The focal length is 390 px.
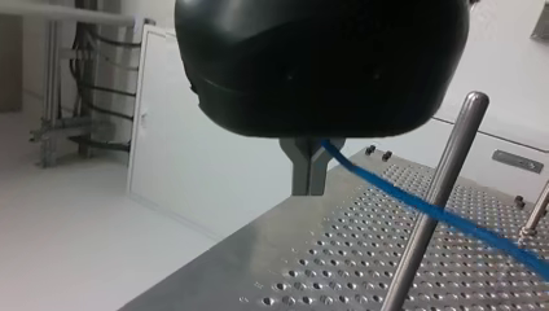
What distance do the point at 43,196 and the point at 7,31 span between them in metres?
1.094

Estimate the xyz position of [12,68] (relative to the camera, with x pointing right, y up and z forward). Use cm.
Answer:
(-145.8, 54.5, 215.0)

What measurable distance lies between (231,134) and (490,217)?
1.007 metres

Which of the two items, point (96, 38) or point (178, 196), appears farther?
point (96, 38)

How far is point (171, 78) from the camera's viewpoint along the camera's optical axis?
146.0 cm

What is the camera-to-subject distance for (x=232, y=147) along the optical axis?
4.611 feet

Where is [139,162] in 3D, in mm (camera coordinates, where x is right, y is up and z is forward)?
(-580, 22, 1636)

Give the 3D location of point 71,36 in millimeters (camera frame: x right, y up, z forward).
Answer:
(-897, 567, 1710)

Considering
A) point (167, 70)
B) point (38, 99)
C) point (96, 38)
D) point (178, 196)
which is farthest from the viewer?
point (38, 99)

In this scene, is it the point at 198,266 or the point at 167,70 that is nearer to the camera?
the point at 198,266

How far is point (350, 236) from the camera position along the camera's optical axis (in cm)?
36.7

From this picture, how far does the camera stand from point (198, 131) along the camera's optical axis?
1.459 meters

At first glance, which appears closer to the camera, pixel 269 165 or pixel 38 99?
pixel 269 165

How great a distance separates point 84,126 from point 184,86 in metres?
0.695

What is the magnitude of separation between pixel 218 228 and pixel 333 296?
4.199 feet

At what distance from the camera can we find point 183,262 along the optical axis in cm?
136.4

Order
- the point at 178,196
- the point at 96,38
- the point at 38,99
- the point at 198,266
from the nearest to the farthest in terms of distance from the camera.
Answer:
the point at 198,266 < the point at 178,196 < the point at 96,38 < the point at 38,99

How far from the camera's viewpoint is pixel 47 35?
1598 mm

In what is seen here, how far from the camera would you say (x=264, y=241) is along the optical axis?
1.060 feet

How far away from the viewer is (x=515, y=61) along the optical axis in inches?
46.15

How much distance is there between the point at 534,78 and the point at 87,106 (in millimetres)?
1795

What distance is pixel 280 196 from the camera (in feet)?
4.464

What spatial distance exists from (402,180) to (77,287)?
101.4cm
